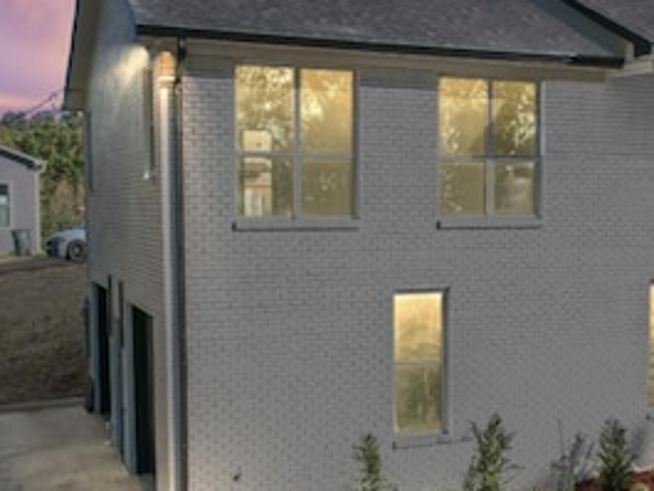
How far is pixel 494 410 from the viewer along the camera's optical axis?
1124 centimetres

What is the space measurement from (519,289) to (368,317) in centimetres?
214

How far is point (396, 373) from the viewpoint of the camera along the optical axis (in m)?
11.0

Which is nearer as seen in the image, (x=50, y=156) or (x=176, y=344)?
(x=176, y=344)

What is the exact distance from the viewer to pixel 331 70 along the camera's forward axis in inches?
420

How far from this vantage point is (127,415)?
13.3 metres

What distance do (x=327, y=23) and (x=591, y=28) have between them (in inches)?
157

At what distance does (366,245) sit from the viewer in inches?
424

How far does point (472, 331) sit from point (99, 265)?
7.64 m

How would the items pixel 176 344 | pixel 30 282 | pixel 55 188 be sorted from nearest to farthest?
1. pixel 176 344
2. pixel 30 282
3. pixel 55 188

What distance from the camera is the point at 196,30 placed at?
964 centimetres

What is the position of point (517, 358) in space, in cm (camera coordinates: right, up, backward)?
(252, -151, -1135)

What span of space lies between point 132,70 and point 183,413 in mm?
4707

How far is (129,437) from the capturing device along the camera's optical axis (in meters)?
13.3

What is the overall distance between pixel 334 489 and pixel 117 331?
5.01m

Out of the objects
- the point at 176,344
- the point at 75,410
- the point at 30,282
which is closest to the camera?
the point at 176,344

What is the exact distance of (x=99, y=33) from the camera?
14.6 metres

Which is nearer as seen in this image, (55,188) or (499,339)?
(499,339)

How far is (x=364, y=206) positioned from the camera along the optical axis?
10.8m

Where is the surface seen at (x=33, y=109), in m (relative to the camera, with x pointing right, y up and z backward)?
(-5.55, 2.62, -18.30)

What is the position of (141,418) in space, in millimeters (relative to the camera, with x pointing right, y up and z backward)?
(-2586, -2492, -13223)

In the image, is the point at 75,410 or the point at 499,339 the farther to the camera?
the point at 75,410

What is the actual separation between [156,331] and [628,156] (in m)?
6.69
